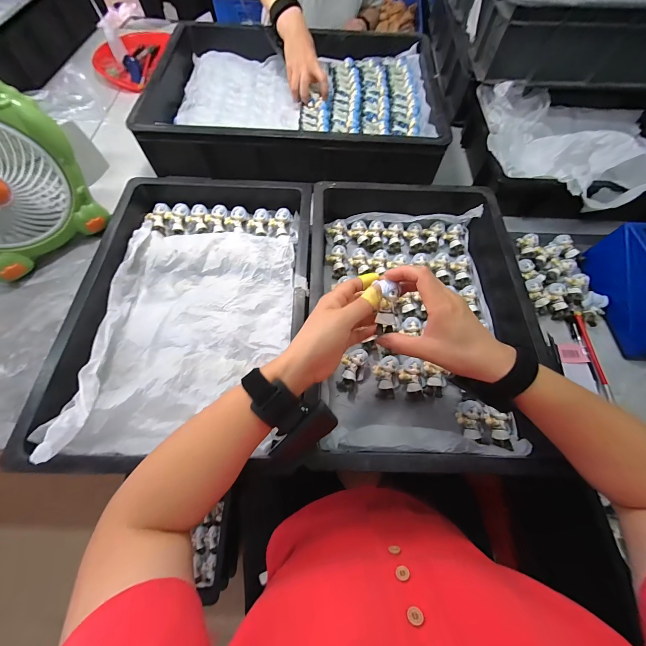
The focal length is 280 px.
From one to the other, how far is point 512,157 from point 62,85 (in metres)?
1.02

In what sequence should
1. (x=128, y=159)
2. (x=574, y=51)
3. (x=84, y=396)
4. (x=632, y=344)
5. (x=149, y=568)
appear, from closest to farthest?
1. (x=149, y=568)
2. (x=84, y=396)
3. (x=632, y=344)
4. (x=574, y=51)
5. (x=128, y=159)

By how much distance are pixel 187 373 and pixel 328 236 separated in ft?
1.09

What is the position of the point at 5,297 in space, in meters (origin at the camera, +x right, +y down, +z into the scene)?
(-0.547, -0.043, 0.480)

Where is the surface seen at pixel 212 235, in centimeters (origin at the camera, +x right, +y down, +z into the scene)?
(-17.9, -14.2, 45.2)

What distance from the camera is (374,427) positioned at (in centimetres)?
36.8

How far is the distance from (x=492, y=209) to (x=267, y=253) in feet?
1.24

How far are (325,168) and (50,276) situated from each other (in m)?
0.54

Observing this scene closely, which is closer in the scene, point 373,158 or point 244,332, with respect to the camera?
point 244,332

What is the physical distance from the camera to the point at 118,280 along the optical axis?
412mm

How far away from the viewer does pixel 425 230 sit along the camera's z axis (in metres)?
0.53

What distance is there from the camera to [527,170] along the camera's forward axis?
537mm

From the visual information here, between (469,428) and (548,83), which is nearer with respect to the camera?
(469,428)

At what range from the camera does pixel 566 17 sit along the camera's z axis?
458 mm

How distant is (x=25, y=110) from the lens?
1.205 feet

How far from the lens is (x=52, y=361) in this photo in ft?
1.10

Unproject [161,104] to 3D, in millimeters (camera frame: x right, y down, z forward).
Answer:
(-321, -433, 553)

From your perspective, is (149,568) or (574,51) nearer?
(149,568)

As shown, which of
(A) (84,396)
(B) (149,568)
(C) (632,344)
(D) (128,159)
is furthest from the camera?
(D) (128,159)

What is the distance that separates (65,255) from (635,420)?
804 mm

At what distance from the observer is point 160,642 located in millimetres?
176

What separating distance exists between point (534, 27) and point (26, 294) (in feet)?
3.23

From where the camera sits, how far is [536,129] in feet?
1.88
